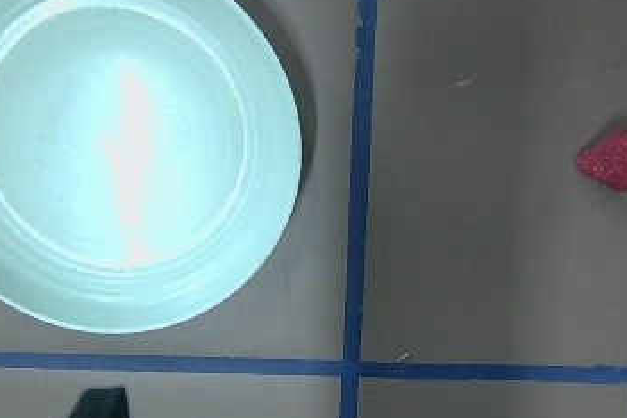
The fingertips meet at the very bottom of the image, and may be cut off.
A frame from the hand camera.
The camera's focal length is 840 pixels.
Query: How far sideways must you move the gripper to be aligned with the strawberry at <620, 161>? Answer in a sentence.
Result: Compared with the fingertips, the strawberry at <620, 161> sits off to the side by 5in to the right.
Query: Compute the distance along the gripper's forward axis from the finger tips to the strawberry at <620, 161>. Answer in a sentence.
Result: The approach depth from the fingertips to the strawberry at <620, 161> is about 10in.
